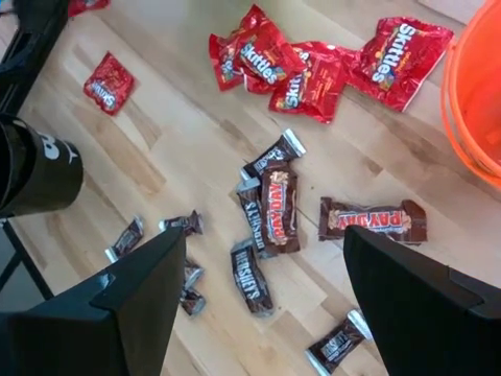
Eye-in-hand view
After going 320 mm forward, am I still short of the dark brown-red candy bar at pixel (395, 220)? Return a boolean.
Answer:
false
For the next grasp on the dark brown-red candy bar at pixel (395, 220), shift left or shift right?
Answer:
right
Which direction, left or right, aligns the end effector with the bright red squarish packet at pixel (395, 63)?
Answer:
right
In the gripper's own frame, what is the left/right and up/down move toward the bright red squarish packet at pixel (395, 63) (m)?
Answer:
right by 0.13 m, then up by 0.05 m
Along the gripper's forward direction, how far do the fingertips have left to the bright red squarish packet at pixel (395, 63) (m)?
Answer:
0.24 m
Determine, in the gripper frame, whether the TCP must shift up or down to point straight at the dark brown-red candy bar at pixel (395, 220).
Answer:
down
